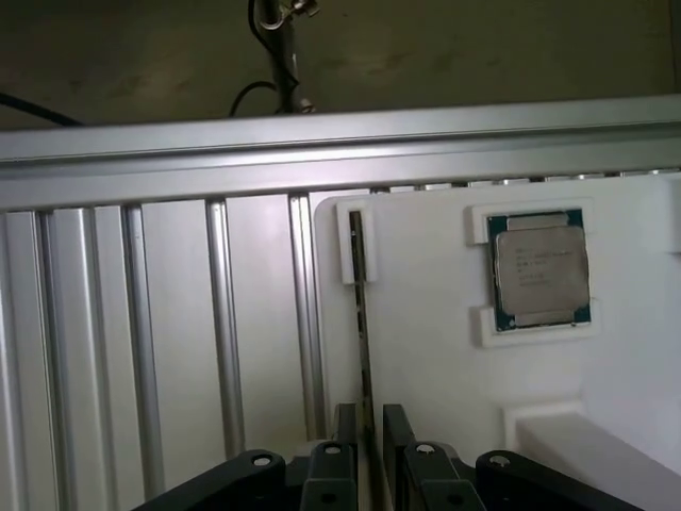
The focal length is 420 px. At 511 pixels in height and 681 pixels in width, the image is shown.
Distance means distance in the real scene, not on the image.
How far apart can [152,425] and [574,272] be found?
208 millimetres

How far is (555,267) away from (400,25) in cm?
107.3

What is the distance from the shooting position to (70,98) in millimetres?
1013

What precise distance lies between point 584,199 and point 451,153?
0.064 m

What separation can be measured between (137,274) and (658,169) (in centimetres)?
26.5

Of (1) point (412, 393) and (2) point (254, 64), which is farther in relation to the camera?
(2) point (254, 64)

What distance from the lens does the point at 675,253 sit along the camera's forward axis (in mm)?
203

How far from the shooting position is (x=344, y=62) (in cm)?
105.5

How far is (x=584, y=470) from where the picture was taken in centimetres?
14.3

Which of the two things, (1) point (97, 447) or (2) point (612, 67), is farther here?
(2) point (612, 67)

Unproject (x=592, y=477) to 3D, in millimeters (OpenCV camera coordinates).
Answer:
(84, 72, 138)

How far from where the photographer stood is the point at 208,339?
19.9cm

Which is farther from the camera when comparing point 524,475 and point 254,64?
point 254,64

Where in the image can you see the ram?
(365, 319)

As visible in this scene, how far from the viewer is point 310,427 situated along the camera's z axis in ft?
0.659

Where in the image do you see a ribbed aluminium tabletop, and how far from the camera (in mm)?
[138, 351], 198 mm

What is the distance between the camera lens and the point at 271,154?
0.662ft

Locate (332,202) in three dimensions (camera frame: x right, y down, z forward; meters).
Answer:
(-0.003, -0.027, 0.196)

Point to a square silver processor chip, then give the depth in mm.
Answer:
(536, 265), 186 mm

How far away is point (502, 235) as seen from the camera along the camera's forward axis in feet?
0.611

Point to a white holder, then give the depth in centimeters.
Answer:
[437, 374], 19.6 centimeters
